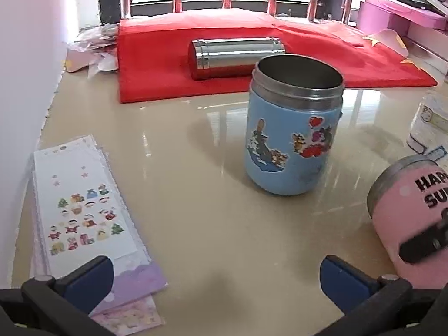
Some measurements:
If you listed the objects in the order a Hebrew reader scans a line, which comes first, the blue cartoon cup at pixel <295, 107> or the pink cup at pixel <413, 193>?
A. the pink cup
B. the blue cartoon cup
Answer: A
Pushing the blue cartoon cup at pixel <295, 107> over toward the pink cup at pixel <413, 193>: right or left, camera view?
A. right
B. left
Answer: A
